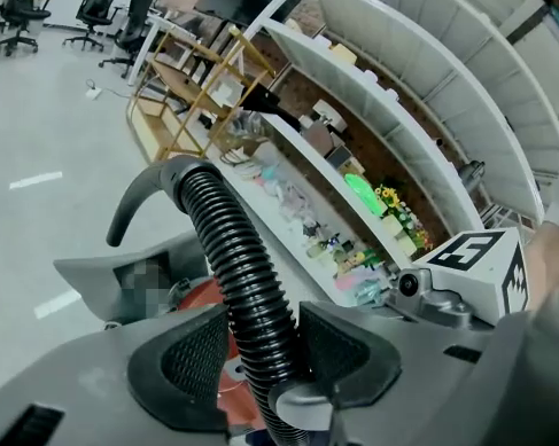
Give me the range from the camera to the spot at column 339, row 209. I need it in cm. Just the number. 145.9
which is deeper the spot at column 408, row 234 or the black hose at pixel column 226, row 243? spot at column 408, row 234
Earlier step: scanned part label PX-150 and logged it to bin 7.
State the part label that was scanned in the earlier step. PX-150
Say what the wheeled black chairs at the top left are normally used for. Sitting on
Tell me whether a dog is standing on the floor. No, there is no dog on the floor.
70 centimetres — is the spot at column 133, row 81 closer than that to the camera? nope
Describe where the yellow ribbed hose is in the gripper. The ribbed hose between the gripper's jaws is black, not yellow.
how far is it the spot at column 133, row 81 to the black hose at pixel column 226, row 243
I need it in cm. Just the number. 230.6
